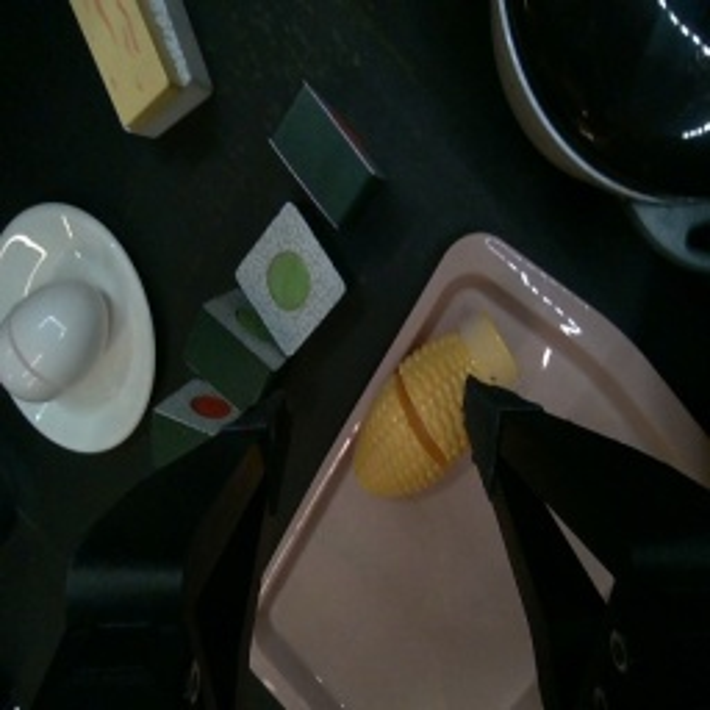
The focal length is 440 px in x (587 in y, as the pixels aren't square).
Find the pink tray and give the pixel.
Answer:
(605,389)

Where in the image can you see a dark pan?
(611, 84)

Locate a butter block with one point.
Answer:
[134,62]

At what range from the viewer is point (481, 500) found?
0.231m

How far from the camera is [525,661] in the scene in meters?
0.236
